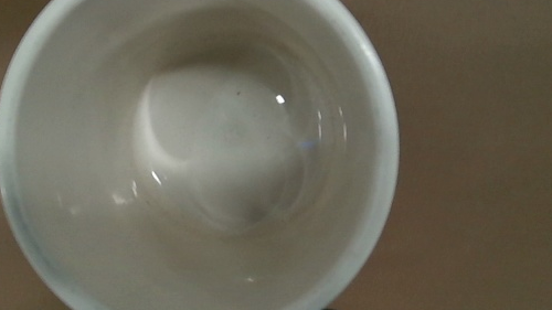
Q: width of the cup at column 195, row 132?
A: About 10.1 centimeters.
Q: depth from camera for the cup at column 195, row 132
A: Estimated at 18.9 centimeters.
